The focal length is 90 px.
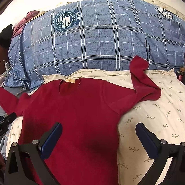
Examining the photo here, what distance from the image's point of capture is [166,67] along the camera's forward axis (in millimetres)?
353

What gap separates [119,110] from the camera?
0.687 ft

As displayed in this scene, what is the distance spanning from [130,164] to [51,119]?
26.1cm

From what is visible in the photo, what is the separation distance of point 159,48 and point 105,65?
31.6cm

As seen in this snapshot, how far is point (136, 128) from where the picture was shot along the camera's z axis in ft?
0.317

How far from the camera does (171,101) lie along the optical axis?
0.219 m

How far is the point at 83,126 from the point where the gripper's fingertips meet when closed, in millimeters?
105

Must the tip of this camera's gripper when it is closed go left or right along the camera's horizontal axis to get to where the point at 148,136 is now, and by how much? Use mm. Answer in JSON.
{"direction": "right", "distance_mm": 48}

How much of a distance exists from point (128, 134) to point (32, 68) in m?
0.595

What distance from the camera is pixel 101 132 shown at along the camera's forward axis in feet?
0.631

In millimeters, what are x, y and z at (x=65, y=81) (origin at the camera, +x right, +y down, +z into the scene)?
(-120, -52, 382)

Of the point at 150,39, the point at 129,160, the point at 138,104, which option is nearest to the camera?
the point at 129,160

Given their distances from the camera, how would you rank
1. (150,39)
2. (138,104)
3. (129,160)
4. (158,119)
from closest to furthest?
(129,160)
(158,119)
(138,104)
(150,39)

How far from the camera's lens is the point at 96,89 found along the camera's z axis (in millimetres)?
317

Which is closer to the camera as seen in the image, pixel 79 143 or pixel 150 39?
pixel 79 143

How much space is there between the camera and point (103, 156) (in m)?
0.151

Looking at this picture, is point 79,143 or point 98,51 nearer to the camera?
point 79,143

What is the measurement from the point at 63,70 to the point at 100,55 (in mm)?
206

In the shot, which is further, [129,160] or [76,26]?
[76,26]

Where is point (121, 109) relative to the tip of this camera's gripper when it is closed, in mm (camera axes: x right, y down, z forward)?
(63, -1, 79)

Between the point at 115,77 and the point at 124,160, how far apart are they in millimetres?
320

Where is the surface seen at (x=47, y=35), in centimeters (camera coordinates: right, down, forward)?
(-25.2, -31.6, 36.3)

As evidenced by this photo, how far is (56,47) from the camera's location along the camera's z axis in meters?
0.387

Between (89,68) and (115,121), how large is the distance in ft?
1.001

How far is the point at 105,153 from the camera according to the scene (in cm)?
15.5

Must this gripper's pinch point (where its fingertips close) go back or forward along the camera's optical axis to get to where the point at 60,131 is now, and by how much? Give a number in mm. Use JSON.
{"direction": "back", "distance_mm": 24}

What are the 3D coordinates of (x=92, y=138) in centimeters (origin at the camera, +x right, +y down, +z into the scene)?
(0.0, 10.8, 18.5)
